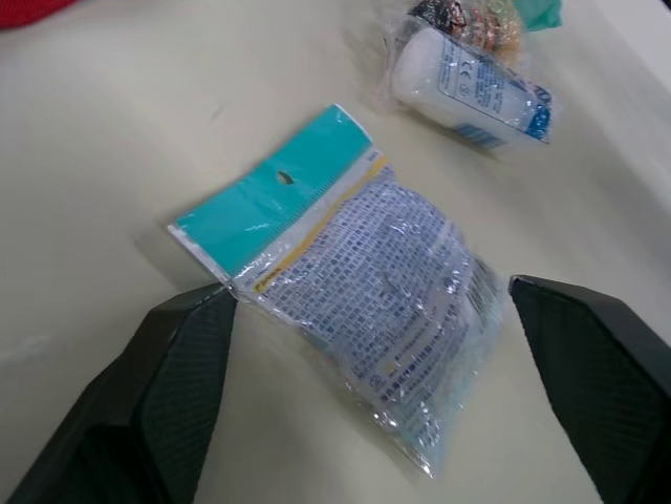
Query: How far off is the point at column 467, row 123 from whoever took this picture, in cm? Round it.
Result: It's roughly 16 cm from the lens.
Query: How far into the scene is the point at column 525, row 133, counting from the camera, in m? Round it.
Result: Maybe 0.16 m.
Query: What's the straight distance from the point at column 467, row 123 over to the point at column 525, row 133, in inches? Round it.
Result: Roughly 1 in.
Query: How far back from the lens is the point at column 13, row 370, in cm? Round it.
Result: I'd say 7 cm.
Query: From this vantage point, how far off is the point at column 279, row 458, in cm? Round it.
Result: It's about 9 cm away.
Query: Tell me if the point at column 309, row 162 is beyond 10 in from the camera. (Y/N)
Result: N.
